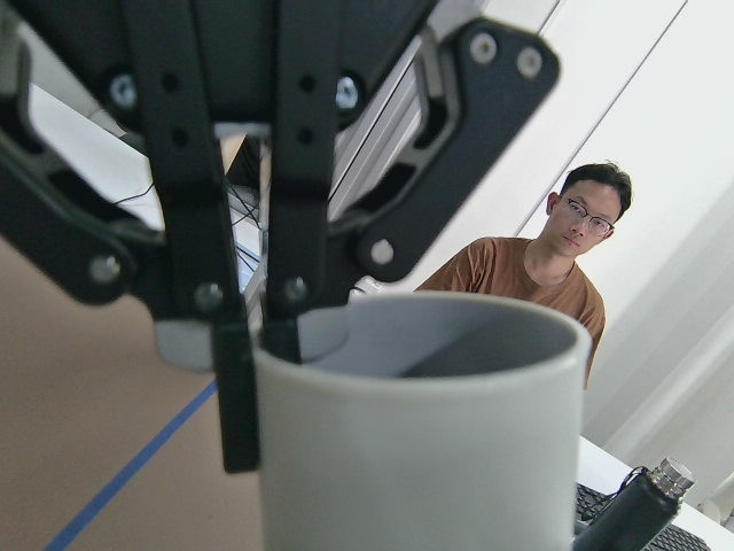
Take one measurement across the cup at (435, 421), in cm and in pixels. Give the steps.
True size ≈ 6.4 cm
Opposite edges: (259, 421), (579, 421)
Apparent size = 579 − 259 = 320 px
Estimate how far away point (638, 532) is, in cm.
75.9
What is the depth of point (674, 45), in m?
2.143
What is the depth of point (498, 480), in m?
0.095
